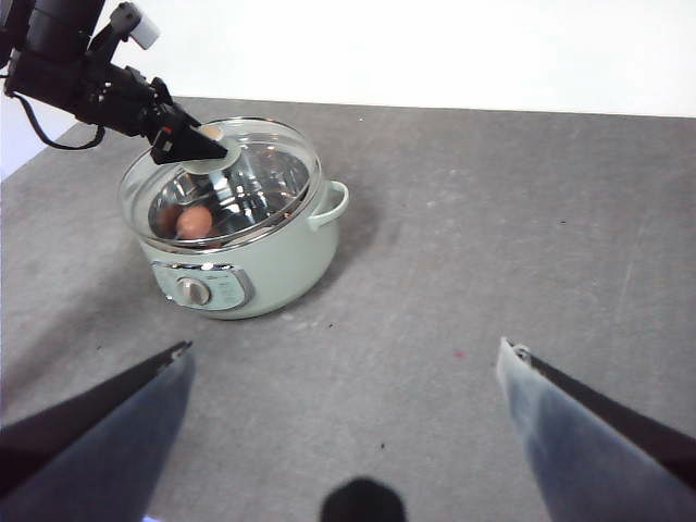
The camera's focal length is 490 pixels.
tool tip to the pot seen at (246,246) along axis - 37.8cm
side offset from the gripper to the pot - left by 11.7cm
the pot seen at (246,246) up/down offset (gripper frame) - down by 10.4cm
